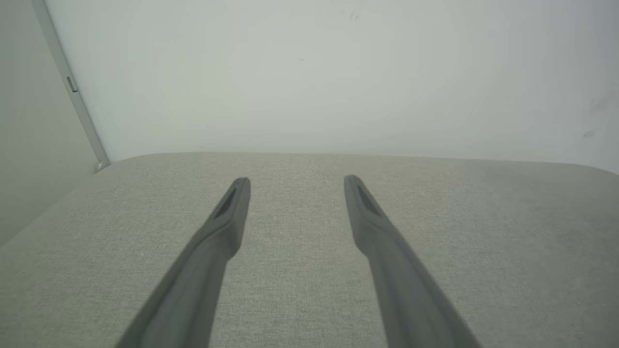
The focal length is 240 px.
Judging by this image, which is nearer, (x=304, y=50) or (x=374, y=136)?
(x=304, y=50)

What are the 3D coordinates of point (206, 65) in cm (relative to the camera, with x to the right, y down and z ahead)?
(-23.7, -23.2, 54.9)

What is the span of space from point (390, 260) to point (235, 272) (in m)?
0.209

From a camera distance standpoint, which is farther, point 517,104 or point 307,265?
point 517,104

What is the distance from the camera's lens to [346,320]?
201 mm

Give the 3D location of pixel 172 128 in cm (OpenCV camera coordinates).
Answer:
(-36.1, -9.7, 62.8)

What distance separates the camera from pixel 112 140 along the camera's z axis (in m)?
0.646

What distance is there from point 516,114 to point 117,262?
2.874 ft

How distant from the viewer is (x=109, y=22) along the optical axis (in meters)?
0.498

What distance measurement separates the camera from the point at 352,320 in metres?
0.200

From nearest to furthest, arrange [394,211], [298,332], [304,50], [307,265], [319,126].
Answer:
[298,332] < [307,265] < [394,211] < [304,50] < [319,126]

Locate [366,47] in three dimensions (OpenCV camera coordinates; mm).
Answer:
(131, -267, 533)

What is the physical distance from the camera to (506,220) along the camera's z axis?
12.15 inches

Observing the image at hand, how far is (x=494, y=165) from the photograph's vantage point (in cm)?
46.3

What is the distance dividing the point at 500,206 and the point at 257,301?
0.354 m

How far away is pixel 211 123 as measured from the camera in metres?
0.622

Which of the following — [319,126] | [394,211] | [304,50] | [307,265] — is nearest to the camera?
[307,265]

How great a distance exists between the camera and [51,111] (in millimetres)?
502

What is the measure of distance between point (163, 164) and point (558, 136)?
101.2 centimetres

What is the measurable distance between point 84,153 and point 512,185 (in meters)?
0.956

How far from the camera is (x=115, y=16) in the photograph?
0.492m

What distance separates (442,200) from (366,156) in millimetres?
169

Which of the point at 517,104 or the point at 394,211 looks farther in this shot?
the point at 517,104
